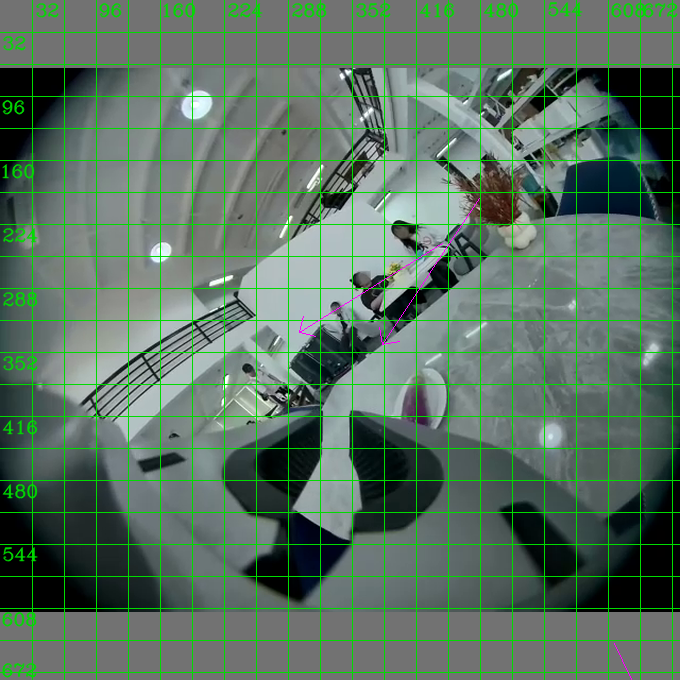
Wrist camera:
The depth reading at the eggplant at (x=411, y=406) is 0.27 metres.
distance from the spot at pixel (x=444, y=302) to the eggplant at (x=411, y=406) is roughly 0.43 metres
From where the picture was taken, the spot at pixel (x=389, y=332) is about 1.67 metres away.
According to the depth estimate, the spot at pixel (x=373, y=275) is 2.91 metres from the camera.
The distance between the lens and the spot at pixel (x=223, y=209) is 3.93 metres.
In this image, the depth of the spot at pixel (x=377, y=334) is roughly 1.70 metres.
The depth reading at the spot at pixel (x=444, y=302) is 0.51 metres.
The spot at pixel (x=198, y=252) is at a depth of 4.38 metres.
